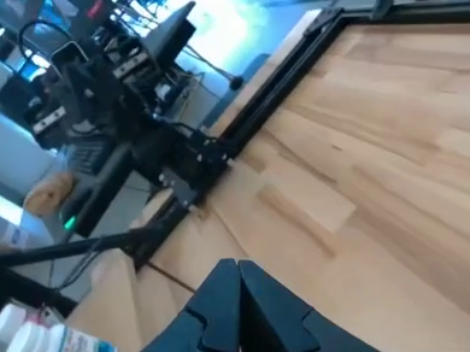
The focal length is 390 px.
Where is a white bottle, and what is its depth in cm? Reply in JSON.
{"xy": [39, 341], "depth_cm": 30.5}
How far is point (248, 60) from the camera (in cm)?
310.2
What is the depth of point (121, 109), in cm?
56.3
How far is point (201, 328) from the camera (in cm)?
6.7
